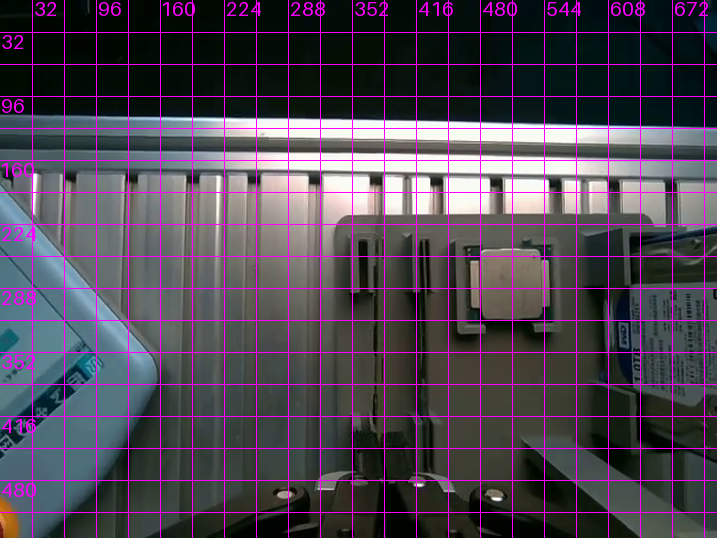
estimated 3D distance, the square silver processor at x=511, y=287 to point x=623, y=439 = 10.5 cm
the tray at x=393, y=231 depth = 28.1 cm
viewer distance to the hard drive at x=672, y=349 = 21.7 cm
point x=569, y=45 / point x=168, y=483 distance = 138.1 cm
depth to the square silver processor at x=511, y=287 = 26.6 cm
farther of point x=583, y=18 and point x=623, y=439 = point x=583, y=18
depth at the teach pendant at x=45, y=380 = 24.1 cm
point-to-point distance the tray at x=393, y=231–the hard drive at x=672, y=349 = 16.2 cm
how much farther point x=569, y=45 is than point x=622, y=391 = 94.6 cm
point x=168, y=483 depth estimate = 27.5 cm
